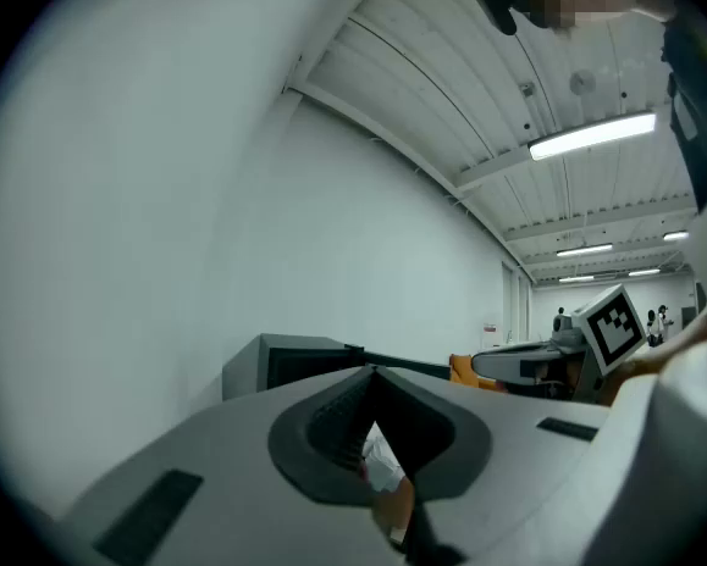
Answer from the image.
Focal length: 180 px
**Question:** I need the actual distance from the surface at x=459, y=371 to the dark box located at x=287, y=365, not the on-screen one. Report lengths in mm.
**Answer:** 1761

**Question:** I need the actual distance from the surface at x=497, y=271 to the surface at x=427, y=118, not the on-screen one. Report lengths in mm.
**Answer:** 2898

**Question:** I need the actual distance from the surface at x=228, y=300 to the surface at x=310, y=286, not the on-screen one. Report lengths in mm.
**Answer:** 441

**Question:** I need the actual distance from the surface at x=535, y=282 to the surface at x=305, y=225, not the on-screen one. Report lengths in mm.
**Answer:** 7802

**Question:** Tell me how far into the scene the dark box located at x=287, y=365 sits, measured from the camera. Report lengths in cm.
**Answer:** 65.7

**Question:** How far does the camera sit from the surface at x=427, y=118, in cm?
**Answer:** 122.6

